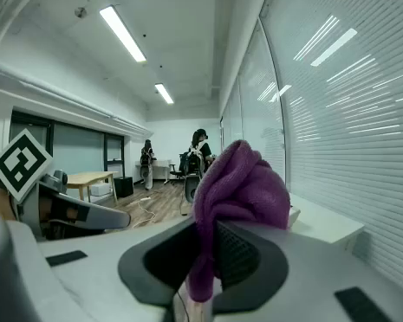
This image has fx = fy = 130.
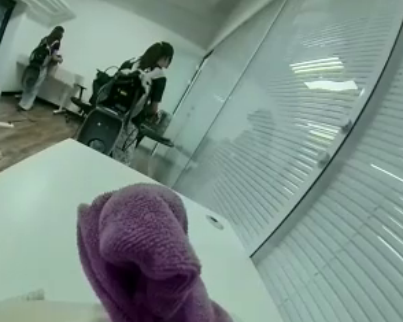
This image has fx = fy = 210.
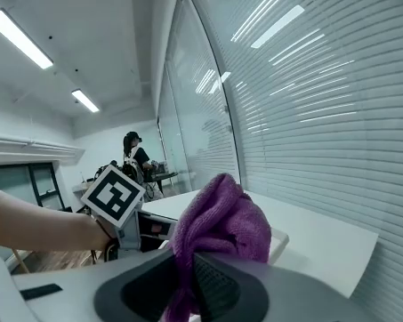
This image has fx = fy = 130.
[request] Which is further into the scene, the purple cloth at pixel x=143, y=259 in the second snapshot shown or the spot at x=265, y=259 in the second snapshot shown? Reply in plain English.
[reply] The spot at x=265, y=259 in the second snapshot shown is more distant.
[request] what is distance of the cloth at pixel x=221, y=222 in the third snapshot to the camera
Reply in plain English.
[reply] About 0.10 m from the camera.
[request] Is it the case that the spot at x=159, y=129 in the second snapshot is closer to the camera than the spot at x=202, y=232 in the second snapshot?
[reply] No.
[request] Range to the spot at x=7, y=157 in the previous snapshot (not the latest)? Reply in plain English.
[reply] 1.44 m or so.
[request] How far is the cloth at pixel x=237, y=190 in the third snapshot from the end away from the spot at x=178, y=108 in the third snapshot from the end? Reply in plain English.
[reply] That's roughly 5.28 m.
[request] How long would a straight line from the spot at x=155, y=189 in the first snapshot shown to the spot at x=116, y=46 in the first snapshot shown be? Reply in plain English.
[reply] Estimated: 3.90 m.
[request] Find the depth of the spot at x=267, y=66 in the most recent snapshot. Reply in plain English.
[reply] The depth is 0.43 m.
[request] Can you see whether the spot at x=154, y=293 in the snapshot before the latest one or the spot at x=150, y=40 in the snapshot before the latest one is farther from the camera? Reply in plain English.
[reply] The spot at x=150, y=40 in the snapshot before the latest one is further.
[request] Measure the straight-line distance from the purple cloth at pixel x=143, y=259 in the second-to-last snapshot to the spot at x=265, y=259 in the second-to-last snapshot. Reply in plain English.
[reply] ~0.56 m
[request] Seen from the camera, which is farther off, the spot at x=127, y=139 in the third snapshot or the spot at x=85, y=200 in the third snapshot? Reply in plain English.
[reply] The spot at x=127, y=139 in the third snapshot, it's more distant.
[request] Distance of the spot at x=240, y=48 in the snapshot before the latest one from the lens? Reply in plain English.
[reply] 2.02 m from the camera.
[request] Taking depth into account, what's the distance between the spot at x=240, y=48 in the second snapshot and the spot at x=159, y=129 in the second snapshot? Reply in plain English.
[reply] Around 1.11 m, point to point.
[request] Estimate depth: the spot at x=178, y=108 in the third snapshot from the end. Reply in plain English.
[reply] About 4.87 m from the camera.
